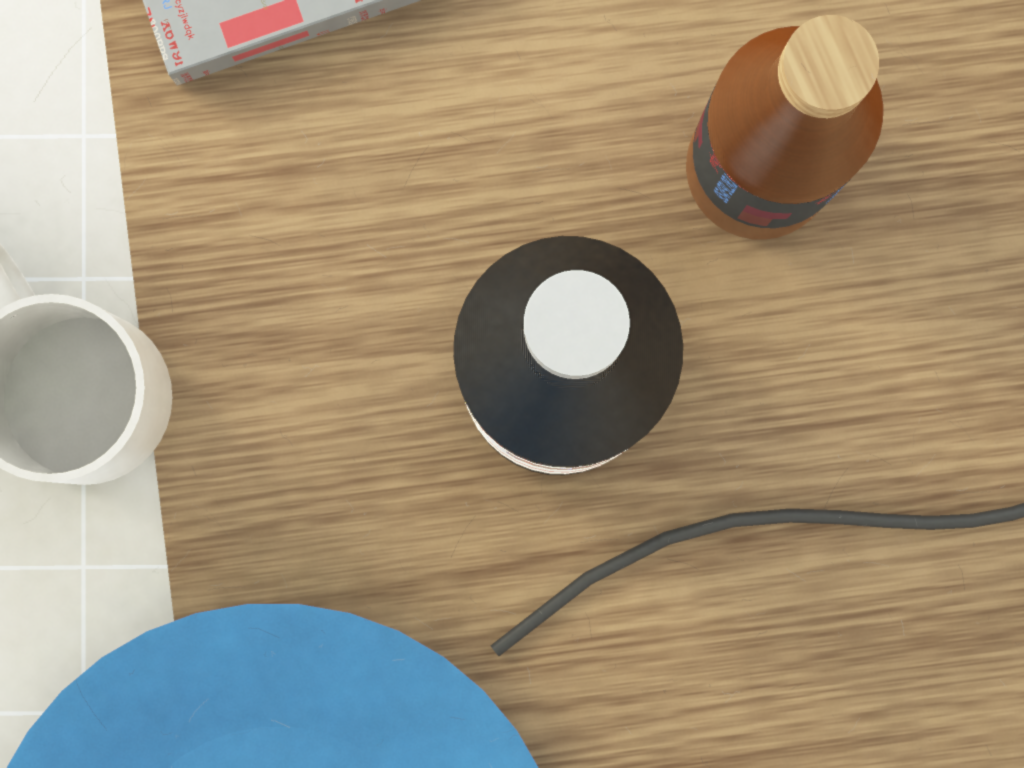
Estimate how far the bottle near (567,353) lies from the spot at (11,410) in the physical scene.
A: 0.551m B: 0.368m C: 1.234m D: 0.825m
B
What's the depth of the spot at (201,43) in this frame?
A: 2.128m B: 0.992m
B
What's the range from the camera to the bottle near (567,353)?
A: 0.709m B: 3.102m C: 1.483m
A
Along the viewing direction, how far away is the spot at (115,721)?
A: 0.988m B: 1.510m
A
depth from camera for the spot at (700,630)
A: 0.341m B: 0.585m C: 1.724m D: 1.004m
D
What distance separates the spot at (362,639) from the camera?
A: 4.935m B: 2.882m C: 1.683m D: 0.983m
D
